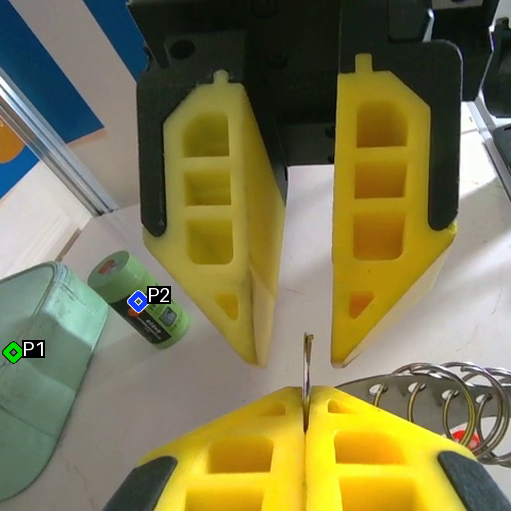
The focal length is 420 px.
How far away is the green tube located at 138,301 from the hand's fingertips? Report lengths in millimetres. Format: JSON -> {"value_mm": 362}
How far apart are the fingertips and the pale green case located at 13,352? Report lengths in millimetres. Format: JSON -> {"value_mm": 435}
